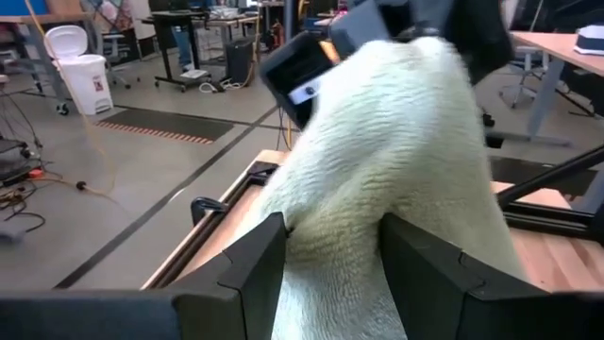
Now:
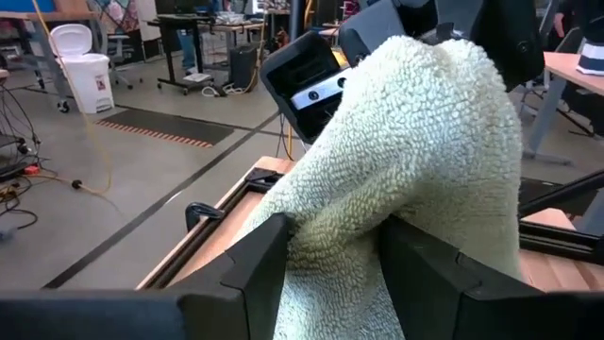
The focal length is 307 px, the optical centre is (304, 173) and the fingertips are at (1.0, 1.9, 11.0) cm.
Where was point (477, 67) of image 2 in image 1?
[446, 60]
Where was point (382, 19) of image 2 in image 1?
[367, 18]
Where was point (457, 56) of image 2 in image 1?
[429, 51]
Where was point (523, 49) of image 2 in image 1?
[492, 40]
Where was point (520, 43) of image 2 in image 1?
[488, 36]
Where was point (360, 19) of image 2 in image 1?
[348, 19]
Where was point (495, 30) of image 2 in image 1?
[464, 27]
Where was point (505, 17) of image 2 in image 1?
[473, 16]
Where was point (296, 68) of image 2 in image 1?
[292, 66]
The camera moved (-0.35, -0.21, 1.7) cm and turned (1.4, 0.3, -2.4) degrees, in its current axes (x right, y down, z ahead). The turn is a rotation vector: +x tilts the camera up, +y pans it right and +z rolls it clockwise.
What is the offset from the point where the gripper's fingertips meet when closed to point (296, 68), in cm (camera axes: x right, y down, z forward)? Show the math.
Same point in image 1: (292, 66)
Lens distortion: small
Corrected for the turn = (292, 66) rotated by (-1.4, -0.3, 2.4) degrees = (295, 74)
Parallax in y = 74 - 68 = 6 px, too small to triangulate
Estimated depth ~ 18.1 cm
Right of the camera = (x - centre x) * depth / focal length = (296 - 304) * 18.1 / 307 = -0.5 cm
Down from the camera = (y - centre y) * depth / focal length = (68 - 173) * 18.1 / 307 = -6.2 cm
Offset = (right, down, depth) - fingertips = (-0.5, -6.2, 18.1) - (1.0, 1.9, 11.0) = (-1.5, -8.1, 7.1) cm
Between the fingers? no
